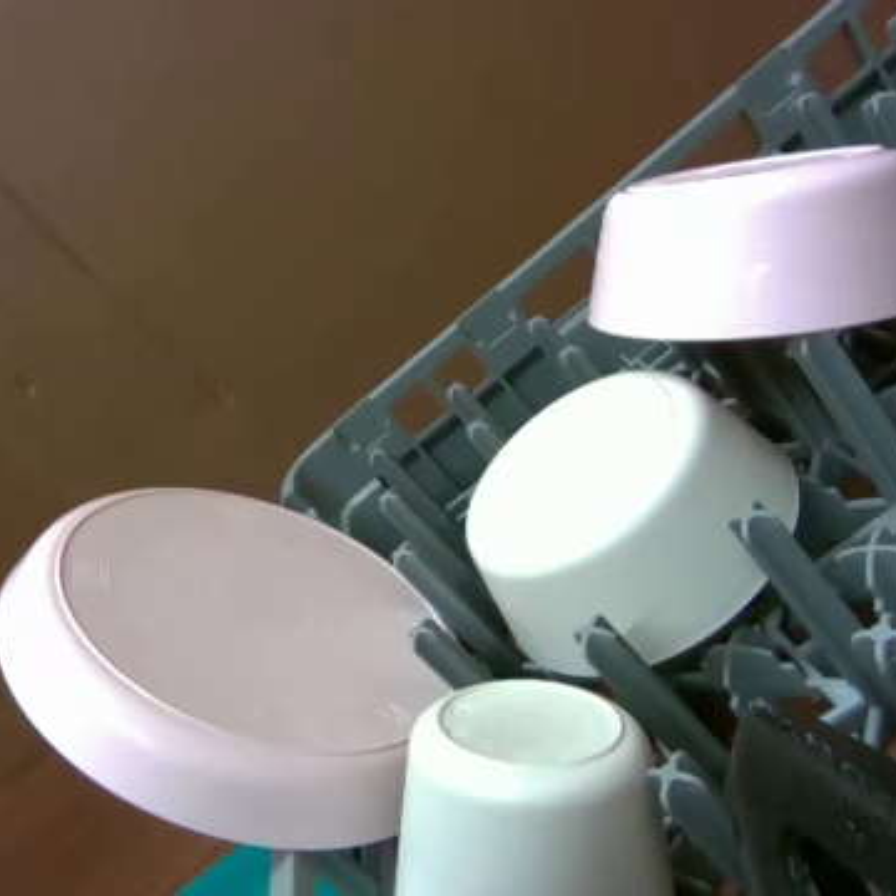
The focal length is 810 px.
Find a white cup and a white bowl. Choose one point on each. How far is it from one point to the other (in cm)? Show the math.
White cup: at (533, 820), depth ~ 16.9 cm
White bowl: at (616, 489), depth ~ 25.6 cm
Offset in the image plane ~ 7.9 cm
Depth offset = 25.6 - 16.9 = 8.7 cm
Straight-line distance = sqrt(offset in the image plane**2 + depth offset**2) = sqrt(7.9**2 + 8.7**2) = 11.8 cm
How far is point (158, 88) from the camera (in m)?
0.54
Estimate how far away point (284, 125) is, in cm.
54.8
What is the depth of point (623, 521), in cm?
24.6
